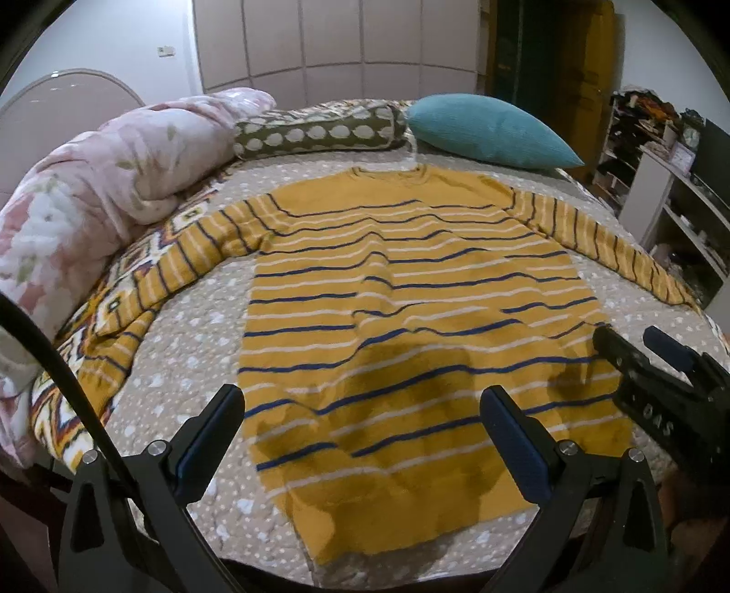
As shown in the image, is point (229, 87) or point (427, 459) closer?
point (427, 459)

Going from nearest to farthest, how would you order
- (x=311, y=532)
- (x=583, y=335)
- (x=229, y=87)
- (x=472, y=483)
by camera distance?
(x=311, y=532)
(x=472, y=483)
(x=583, y=335)
(x=229, y=87)

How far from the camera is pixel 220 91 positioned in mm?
1505

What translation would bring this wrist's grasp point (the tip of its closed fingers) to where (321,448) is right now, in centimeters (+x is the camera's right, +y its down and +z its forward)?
(-2.6, 5.6, 3.1)

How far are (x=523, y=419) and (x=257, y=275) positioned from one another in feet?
0.955

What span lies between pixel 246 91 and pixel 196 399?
1238 millimetres

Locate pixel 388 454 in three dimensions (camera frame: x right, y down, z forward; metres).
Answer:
(0.018, 0.101, 0.173)

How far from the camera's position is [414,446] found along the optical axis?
17.5 centimetres

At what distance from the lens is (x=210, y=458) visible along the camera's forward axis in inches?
2.85

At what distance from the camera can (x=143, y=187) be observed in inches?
14.33

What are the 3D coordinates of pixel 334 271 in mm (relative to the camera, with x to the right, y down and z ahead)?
(-30, -38, 300)

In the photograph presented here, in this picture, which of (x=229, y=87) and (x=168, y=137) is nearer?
(x=168, y=137)

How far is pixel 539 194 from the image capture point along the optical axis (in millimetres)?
414

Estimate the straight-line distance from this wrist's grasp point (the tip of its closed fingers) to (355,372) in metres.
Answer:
0.075

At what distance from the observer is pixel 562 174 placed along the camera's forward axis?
561 millimetres

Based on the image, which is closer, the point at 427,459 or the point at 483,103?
the point at 427,459

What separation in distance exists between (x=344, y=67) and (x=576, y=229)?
2000 millimetres

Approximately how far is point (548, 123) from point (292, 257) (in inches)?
132.56

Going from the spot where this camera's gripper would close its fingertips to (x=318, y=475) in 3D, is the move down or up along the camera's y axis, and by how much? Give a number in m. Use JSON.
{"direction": "down", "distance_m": 0.072}

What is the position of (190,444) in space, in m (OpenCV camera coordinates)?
(-0.052, 0.042, 0.066)

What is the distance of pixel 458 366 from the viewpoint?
19.4 cm

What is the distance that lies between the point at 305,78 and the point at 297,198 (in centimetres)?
190.0

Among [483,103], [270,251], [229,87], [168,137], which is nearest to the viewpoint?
[270,251]

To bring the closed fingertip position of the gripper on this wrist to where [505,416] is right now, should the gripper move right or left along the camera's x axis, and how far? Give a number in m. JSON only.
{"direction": "right", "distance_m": 0.050}

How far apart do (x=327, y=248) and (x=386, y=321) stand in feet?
0.468

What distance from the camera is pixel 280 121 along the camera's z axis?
0.543 m

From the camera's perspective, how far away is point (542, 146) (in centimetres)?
45.0
